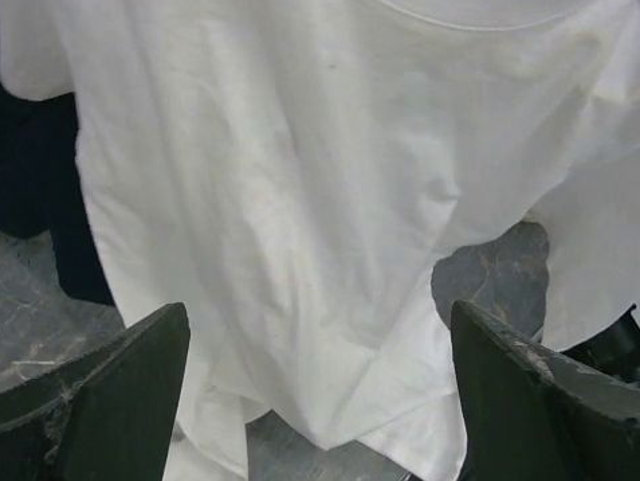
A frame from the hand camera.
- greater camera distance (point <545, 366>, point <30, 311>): Point <30, 311>.
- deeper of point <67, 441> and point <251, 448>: Point <251, 448>.
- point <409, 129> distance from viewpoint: 300 mm.
